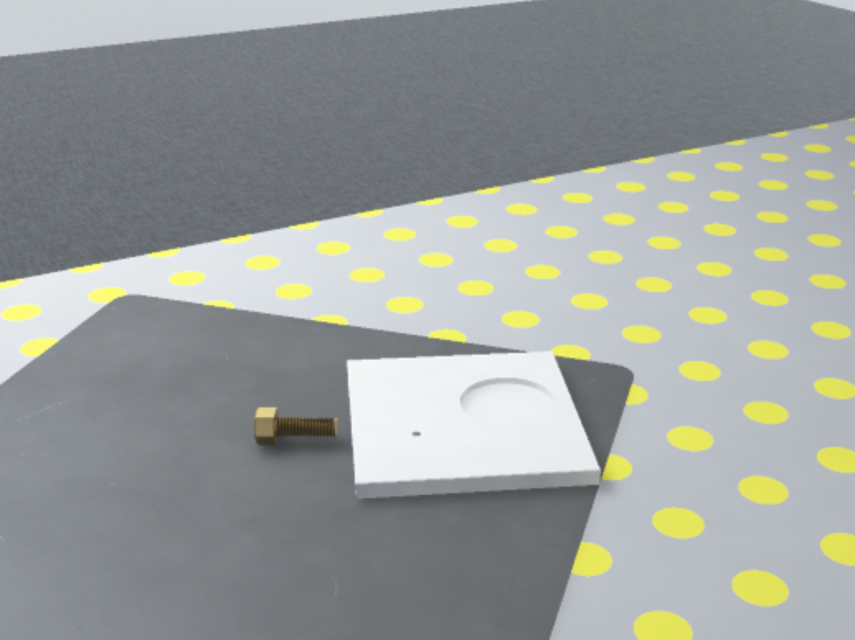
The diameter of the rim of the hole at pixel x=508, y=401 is 49 mm.
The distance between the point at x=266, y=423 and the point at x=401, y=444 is 66 mm.
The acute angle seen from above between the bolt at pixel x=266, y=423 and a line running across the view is 2 deg.
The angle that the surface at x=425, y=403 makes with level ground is 0 deg.
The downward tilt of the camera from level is 26 deg.
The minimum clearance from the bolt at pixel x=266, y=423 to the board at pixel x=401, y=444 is 7 mm.
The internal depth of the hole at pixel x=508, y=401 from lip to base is 4 mm.
